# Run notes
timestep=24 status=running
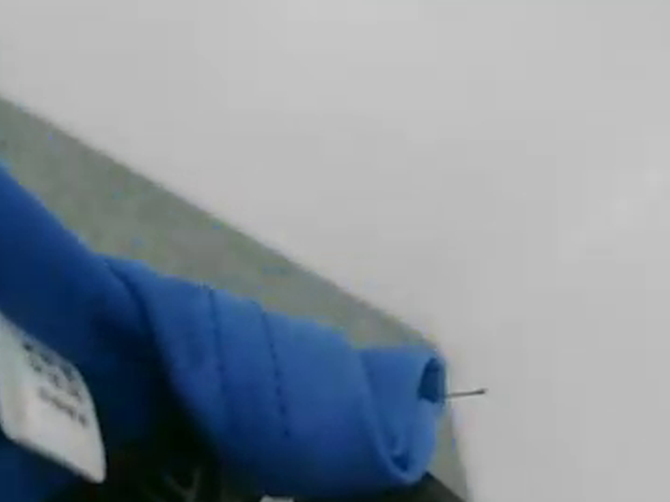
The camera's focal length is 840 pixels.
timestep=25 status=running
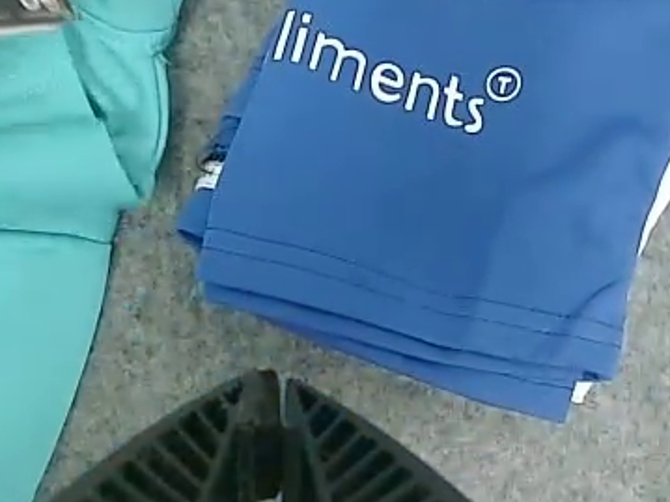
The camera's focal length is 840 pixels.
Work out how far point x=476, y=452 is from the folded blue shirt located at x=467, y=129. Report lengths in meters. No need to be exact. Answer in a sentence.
The folded blue shirt located at x=467, y=129 lies at a distance from point x=476, y=452 of about 0.13 meters.
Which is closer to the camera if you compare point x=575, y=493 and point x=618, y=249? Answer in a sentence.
Of point x=575, y=493 and point x=618, y=249, nearest the camera position is point x=618, y=249.
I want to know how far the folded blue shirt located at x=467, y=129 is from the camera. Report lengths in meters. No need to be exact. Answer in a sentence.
The image puts the folded blue shirt located at x=467, y=129 at a depth of 0.29 meters.
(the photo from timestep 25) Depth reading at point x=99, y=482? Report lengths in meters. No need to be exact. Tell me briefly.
The depth of point x=99, y=482 is 0.10 meters.
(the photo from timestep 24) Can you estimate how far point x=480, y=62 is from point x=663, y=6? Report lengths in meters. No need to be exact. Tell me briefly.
distance from point x=663, y=6 to point x=480, y=62 is roughly 0.15 meters
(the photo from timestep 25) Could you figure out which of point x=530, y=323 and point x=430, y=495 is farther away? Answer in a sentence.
Of the two, point x=530, y=323 and point x=430, y=495, the farther is point x=530, y=323.
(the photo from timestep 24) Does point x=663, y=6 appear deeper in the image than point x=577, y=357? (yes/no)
no
